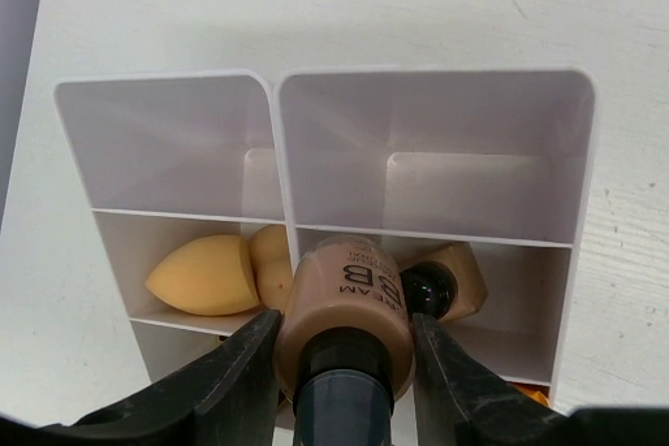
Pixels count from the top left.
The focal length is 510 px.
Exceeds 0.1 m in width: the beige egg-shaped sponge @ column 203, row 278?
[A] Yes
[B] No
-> B
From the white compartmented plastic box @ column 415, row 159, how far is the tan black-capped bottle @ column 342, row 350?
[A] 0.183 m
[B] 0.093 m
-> A
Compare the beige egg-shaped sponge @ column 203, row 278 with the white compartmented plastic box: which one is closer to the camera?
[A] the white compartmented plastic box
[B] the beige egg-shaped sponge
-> B
